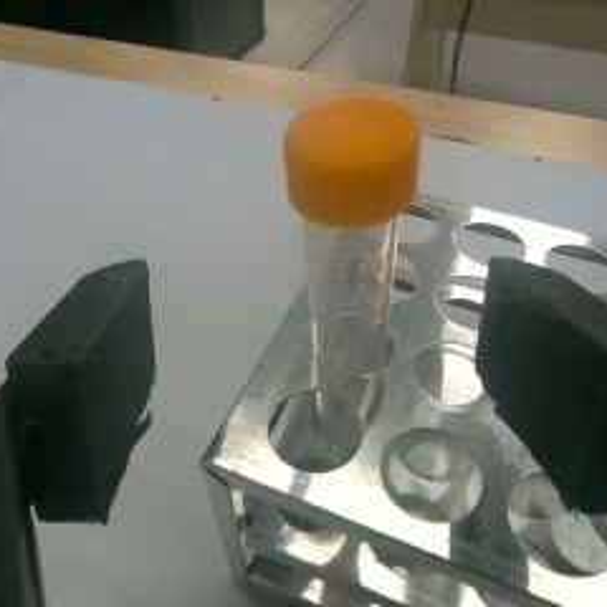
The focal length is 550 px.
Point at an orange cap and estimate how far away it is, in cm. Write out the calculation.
Pixel: (350, 135)
Edges: (287, 163), (416, 163)
Span in the image = 416 - 287 = 129 px
Physical span: about 1.9 cm
Depth = focal length * physical span / span in the image = 550 * 1.9 / 129 = 8.1 cm
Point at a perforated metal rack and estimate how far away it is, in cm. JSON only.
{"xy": [388, 504], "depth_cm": 9.9}
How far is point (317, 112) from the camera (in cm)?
8.7
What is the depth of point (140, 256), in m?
0.26
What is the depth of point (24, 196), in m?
0.29
